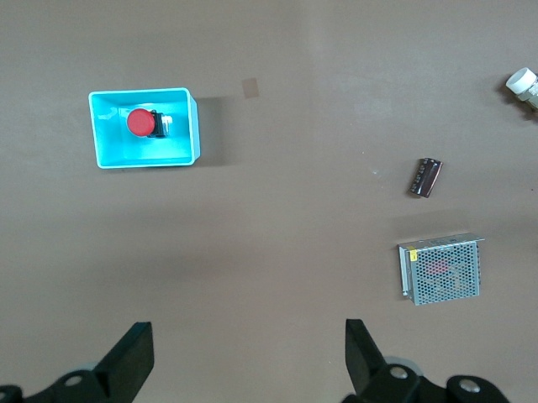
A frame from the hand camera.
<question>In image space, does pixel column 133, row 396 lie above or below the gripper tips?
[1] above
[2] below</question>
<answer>2</answer>
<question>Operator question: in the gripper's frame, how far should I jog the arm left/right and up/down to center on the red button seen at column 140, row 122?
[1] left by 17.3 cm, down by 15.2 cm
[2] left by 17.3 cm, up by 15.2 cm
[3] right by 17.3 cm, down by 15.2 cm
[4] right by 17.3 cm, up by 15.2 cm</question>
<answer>2</answer>
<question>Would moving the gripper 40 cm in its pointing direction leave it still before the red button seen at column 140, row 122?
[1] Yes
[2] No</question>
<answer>2</answer>
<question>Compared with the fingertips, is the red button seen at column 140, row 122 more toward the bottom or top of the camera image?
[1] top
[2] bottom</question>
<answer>1</answer>
